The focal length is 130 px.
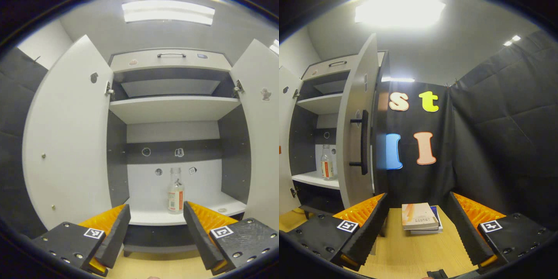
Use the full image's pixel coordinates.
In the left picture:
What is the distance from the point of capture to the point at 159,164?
0.618m

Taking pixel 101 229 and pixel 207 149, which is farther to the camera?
pixel 207 149

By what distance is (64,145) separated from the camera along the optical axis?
219 mm

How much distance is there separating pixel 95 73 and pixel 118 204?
550mm

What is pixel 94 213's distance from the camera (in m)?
0.264

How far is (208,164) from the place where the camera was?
56.7 cm

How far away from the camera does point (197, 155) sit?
586 millimetres

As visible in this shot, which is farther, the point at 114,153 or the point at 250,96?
the point at 114,153

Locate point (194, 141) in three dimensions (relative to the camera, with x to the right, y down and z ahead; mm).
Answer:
(287, 12, 601)

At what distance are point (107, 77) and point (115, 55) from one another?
25.3 cm

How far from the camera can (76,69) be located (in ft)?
0.745

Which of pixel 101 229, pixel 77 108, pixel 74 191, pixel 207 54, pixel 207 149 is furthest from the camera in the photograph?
pixel 207 149

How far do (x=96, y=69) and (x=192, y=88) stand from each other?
0.468 metres

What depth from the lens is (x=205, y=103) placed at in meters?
0.400

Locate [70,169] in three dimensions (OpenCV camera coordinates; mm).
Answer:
(-149, 71, 228)

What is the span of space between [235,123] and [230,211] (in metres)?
0.409

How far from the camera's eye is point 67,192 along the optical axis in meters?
0.201
